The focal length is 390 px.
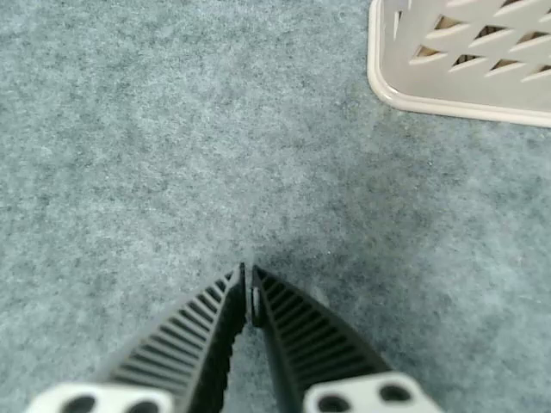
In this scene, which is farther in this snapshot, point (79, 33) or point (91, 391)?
point (79, 33)

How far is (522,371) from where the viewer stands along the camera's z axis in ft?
0.51

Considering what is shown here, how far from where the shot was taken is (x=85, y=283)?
148 millimetres

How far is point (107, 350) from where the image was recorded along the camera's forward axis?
13.8 cm

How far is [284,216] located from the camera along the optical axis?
0.526 ft

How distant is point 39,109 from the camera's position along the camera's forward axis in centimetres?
15.5

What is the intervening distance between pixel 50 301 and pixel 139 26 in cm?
11.7

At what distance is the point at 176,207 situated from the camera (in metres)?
0.16

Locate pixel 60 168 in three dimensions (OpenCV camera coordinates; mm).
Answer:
(-80, -13, 153)

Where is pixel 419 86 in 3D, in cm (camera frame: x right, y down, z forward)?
(6.5, -4.9, 16.9)

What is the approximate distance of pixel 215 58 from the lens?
0.554 feet

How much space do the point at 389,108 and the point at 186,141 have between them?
89 millimetres

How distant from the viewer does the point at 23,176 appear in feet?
0.49

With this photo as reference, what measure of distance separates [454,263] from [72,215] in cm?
15.3

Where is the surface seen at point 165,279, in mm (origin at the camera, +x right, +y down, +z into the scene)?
(-39, 30, 151)

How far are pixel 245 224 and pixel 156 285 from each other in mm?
41

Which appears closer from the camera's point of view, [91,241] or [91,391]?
[91,391]

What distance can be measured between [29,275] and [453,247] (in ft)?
0.55

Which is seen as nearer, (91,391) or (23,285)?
(91,391)

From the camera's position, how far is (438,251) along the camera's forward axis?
0.532ft

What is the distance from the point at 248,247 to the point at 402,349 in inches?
2.84
